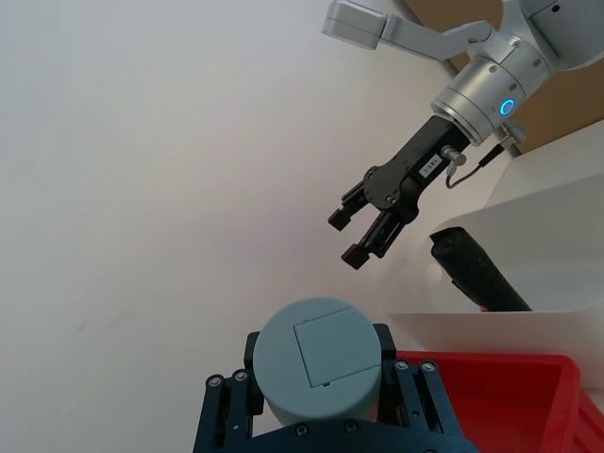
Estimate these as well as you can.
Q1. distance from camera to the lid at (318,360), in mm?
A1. 151

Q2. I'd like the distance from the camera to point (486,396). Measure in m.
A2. 0.410

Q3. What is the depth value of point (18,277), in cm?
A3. 41.3

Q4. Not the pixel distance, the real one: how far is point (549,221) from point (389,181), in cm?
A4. 27.7

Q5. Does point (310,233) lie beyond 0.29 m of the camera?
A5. Yes.

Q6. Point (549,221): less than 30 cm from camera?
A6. No.

